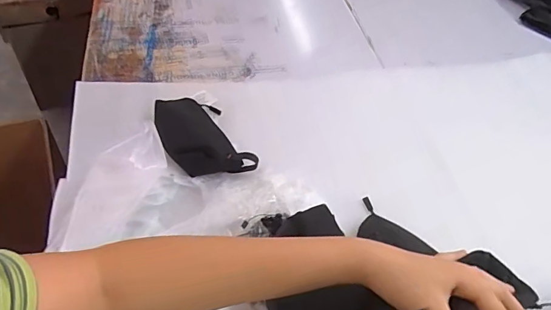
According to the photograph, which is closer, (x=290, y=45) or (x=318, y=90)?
(x=318, y=90)

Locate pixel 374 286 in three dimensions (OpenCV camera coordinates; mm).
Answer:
(80, 107, 348)

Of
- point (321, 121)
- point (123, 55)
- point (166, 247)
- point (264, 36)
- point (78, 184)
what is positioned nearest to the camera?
point (166, 247)

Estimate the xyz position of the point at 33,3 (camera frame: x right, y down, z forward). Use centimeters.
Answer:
(-82.9, -51.8, 146.1)

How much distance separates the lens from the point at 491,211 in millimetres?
747

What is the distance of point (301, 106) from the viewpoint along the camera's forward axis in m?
0.754

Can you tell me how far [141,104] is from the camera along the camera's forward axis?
0.852 metres

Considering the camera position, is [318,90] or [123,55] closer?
[318,90]

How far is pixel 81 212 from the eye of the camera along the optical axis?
22.94 inches

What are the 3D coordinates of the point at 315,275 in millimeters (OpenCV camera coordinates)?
(34, 100, 355)

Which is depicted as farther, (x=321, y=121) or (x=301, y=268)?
(x=321, y=121)

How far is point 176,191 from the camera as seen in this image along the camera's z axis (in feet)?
2.094

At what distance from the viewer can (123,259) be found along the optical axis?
341 mm

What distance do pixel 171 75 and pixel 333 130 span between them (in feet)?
1.117

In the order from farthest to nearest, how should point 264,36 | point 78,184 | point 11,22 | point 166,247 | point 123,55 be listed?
1. point 11,22
2. point 264,36
3. point 123,55
4. point 78,184
5. point 166,247

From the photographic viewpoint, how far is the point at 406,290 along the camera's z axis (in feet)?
1.117

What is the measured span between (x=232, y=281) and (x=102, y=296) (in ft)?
0.328

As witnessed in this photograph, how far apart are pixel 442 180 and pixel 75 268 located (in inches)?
24.34

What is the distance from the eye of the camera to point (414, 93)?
74.6cm

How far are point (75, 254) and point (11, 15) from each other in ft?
4.919

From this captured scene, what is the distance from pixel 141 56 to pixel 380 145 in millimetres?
507

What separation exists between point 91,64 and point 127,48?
8.7 cm

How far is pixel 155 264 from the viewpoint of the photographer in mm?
343
